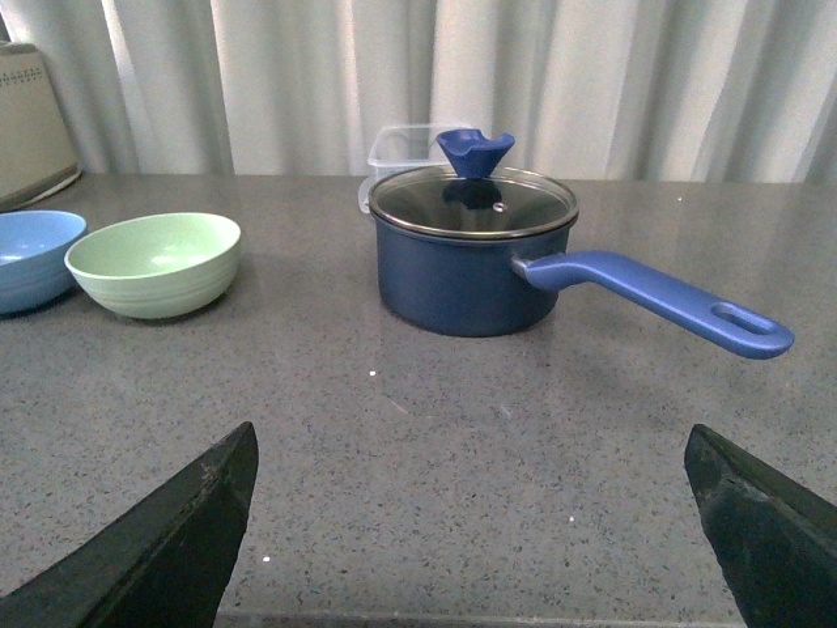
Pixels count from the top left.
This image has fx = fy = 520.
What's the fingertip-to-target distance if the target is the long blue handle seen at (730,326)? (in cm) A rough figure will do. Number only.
21
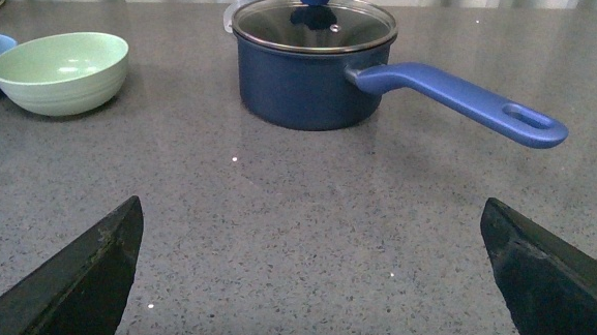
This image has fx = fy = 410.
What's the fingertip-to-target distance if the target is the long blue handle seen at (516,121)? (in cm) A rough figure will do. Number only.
21
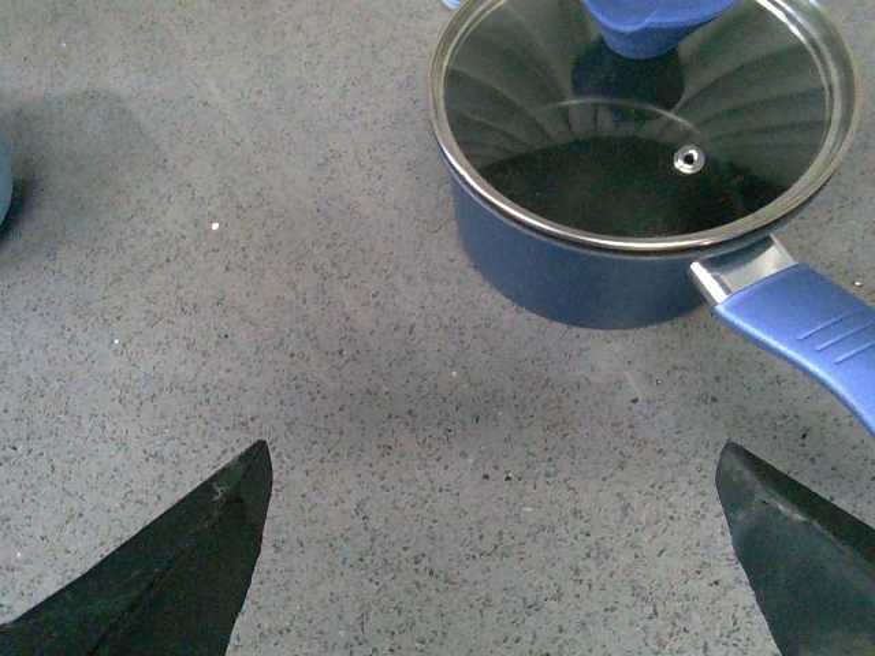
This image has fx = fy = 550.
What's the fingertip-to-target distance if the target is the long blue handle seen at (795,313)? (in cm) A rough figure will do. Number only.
15
